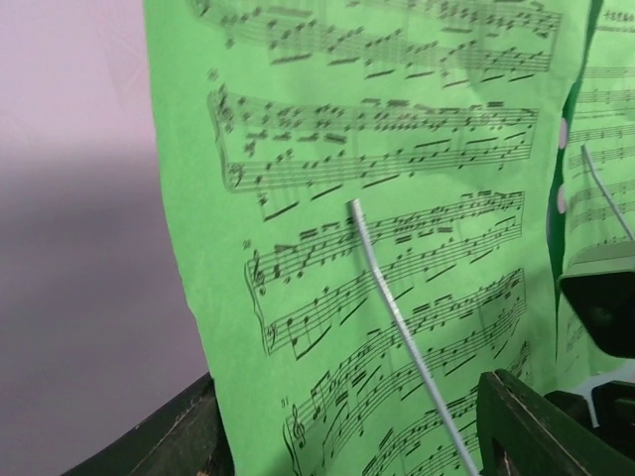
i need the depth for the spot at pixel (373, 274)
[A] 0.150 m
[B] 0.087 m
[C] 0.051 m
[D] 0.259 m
[A] 0.150 m
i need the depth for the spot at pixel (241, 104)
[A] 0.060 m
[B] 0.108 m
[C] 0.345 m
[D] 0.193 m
[B] 0.108 m
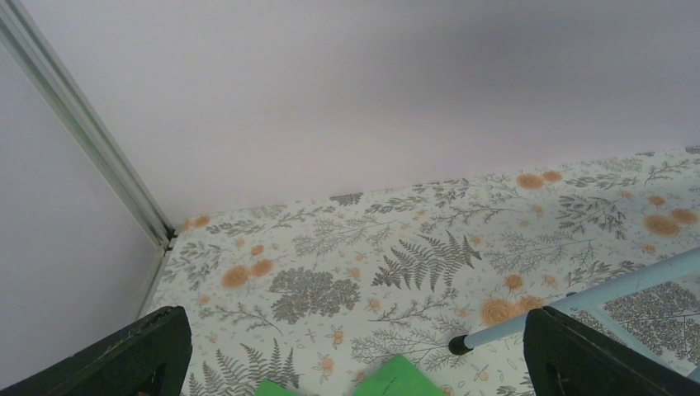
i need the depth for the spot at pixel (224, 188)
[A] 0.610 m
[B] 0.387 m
[A] 0.610 m
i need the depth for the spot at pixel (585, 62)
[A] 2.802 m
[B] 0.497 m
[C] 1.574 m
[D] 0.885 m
[B] 0.497 m
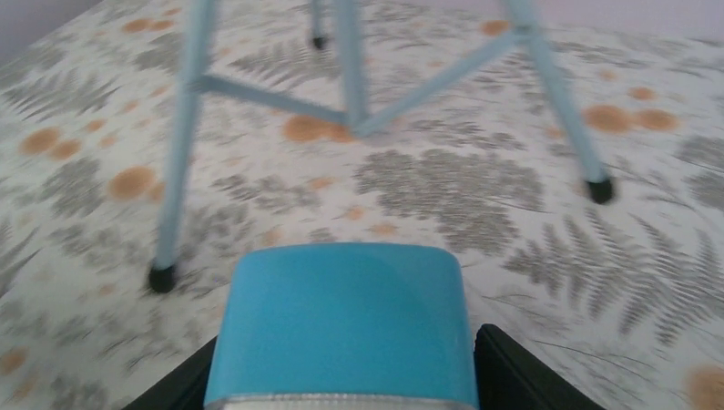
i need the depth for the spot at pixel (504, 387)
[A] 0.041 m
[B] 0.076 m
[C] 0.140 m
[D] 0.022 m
[B] 0.076 m
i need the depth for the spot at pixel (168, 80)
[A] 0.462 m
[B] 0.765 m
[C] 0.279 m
[A] 0.462 m
